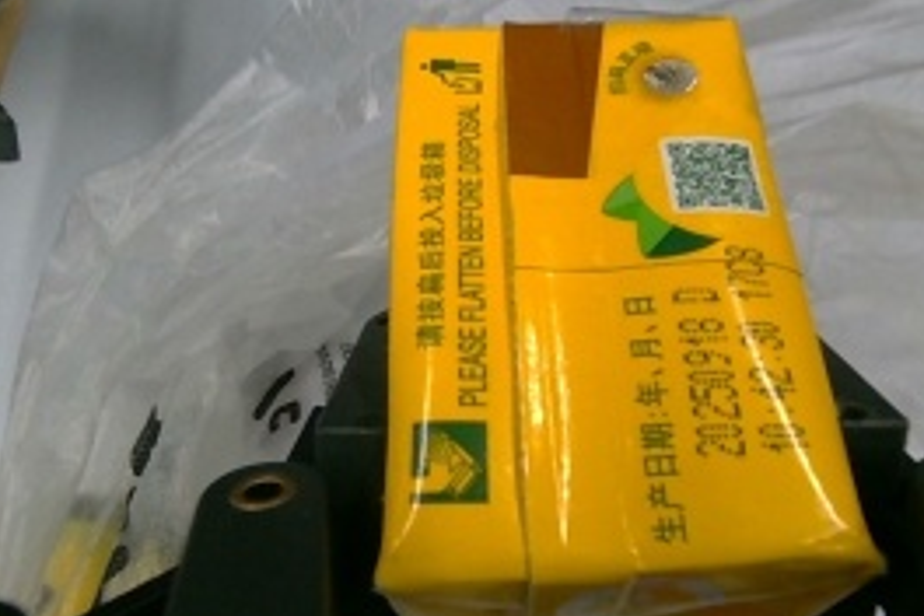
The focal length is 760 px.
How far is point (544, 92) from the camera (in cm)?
8.9
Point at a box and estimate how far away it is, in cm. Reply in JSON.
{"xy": [624, 523], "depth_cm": 6.5}
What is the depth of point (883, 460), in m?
0.07
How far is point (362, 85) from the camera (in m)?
0.16
